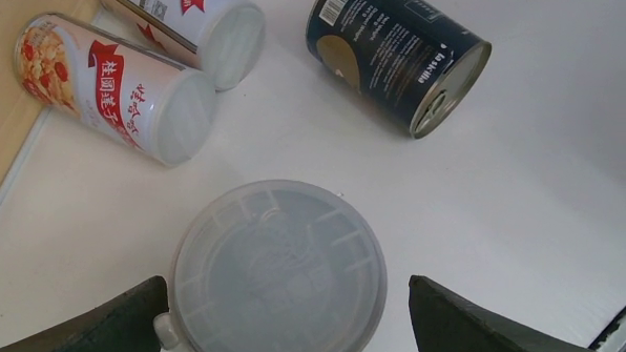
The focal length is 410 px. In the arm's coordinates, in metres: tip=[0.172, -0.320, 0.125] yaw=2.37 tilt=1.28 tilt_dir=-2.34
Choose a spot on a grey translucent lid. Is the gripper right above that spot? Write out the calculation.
Grey translucent lid: pixel (279, 287)
Where the gripper would land: (287, 289)
Gap right in the picture ≈ -0.002 m
Gap up in the picture ≈ -0.008 m
Picture right, in the arm's axes = (cos(yaw), sin(yaw)) = (cos(2.37), sin(2.37)) = (-0.717, 0.697)
Picture up, in the arm's axes = (-sin(yaw), cos(yaw)) = (-0.697, -0.717)
Move = gap right × picture right + gap up × picture up = -0.002 × (-0.717, 0.697) + (-0.008) × (-0.697, -0.717) = (0.007, 0.004) m
New position = tip + move = (0.172, -0.320) + (0.007, 0.004) = (0.179, -0.316) m
Length of the move = √(0.007² + 0.004²) = 0.008 m
Lined up (within 0.02 m)? 0.008 < 0.02, so yes
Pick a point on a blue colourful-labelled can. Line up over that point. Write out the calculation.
Blue colourful-labelled can: pixel (398, 50)
Where the gripper would land: (287, 289)
Gap right in the picture ≈ 0.070 m
Gap up in the picture ≈ 0.168 m
Picture right, in the arm's axes = (cos(yaw), sin(yaw)) = (cos(2.37), sin(2.37)) = (-0.717, 0.697)
Picture up, in the arm's axes = (-sin(yaw), cos(yaw)) = (-0.697, -0.717)
Move = gap right × picture right + gap up × picture up = 0.070 × (-0.717, 0.697) + 0.168 × (-0.697, -0.717) = (-0.167, -0.072) m
New position = tip + move = (0.172, -0.320) + (-0.167, -0.072) = (0.005, -0.392) m
Length of the move = √((-0.167)² + (-0.072)²) = 0.182 m
Already lined up (within 0.02 m)? 0.182 ≥ 0.02, so no
